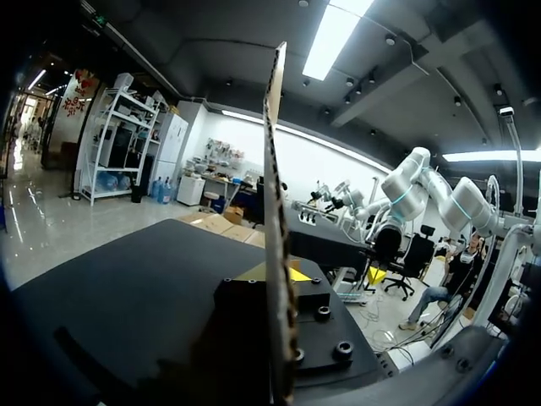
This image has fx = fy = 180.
the surface at (161, 64) camera distance: 2.5 m
depth at the surface at (226, 192): 4.4 m
depth difference (the surface at (259, 152) farther than the surface at (334, 87)): 1.8 m
distance between the surface at (334, 87) and the surface at (259, 152): 2.7 m
